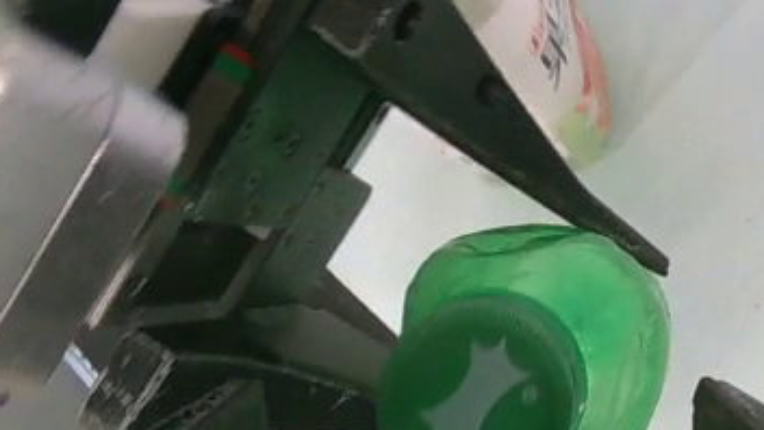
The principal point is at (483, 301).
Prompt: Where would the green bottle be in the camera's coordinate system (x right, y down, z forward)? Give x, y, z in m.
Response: (0.006, 0.012, 0.124)

